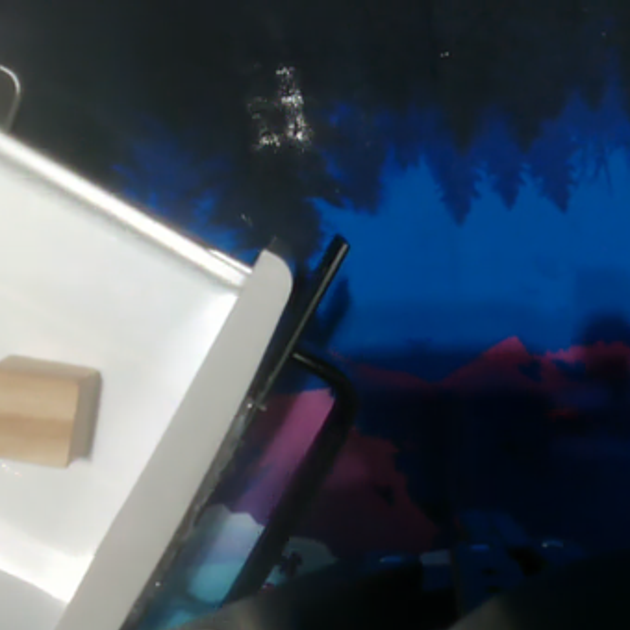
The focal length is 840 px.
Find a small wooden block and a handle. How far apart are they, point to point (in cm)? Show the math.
Small wooden block: at (36, 412), depth ≈ 27.2 cm
Handle: at (317, 401), depth ≈ 40.7 cm
Offset in the image plane ≈ 8.7 cm
Depth offset = 40.7 - 27.2 = 13.5 cm
Straight-line distance = sqrt(offset in the image plane^2 + depth offset^2) = sqrt(8.7^2 + 13.5^2) = 16.1 cm
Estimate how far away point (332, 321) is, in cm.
40.1
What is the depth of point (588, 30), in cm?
38.7
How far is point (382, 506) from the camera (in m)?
0.415
